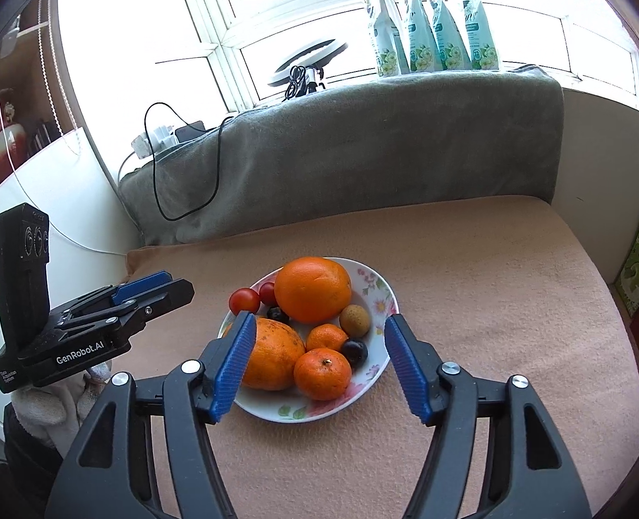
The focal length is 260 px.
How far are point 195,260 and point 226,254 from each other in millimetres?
75

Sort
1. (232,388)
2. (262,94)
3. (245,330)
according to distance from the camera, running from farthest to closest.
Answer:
(262,94), (245,330), (232,388)

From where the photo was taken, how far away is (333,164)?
311mm

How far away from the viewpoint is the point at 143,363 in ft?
0.91

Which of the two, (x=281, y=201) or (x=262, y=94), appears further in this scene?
(x=262, y=94)

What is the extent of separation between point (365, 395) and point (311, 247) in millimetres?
218

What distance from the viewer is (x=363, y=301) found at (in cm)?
24.1

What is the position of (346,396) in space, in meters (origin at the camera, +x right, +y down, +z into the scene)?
(0.020, 0.099, 0.165)

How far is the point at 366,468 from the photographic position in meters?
0.14

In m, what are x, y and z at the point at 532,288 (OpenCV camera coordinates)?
(0.216, 0.031, 0.192)

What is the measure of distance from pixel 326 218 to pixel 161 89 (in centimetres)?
77.2

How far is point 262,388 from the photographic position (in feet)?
0.58

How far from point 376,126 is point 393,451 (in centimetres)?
32.4

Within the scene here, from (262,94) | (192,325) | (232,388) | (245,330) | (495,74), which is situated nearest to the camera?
(232,388)

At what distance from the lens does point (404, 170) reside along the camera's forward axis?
304 millimetres

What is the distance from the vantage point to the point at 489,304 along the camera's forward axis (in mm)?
202

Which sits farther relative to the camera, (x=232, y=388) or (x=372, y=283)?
(x=372, y=283)

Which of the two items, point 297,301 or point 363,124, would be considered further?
point 363,124

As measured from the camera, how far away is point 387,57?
0.33 metres

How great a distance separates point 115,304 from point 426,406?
0.734ft

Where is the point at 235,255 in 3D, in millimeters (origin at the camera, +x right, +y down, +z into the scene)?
(-137, -6, 404)

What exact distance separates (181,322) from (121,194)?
36.3 cm

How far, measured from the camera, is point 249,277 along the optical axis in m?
0.35
